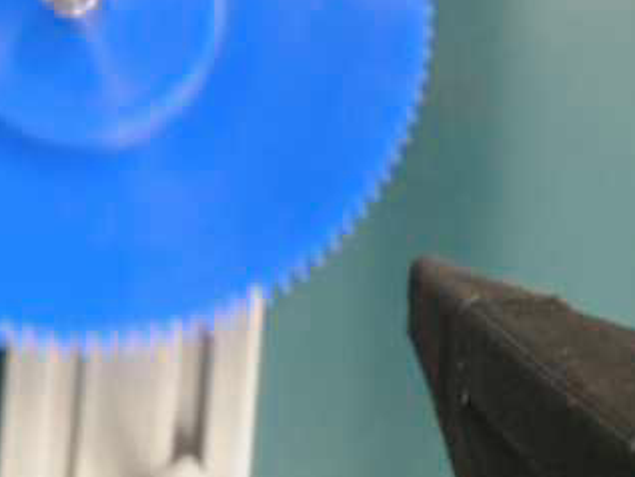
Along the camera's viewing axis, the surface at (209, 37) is 27 centimetres out.
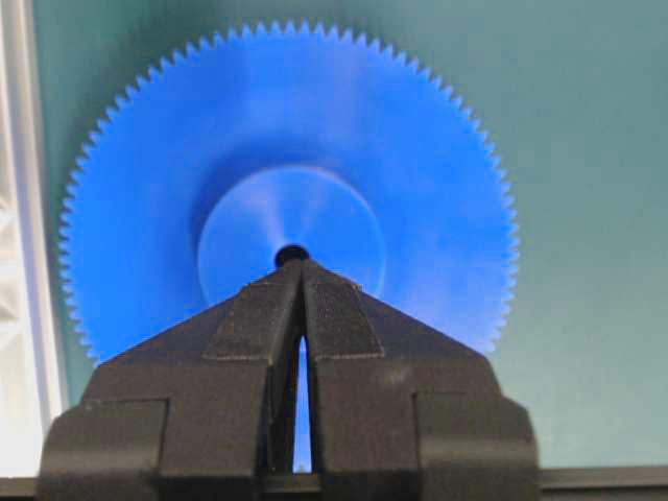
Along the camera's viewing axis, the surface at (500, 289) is 23 centimetres out.
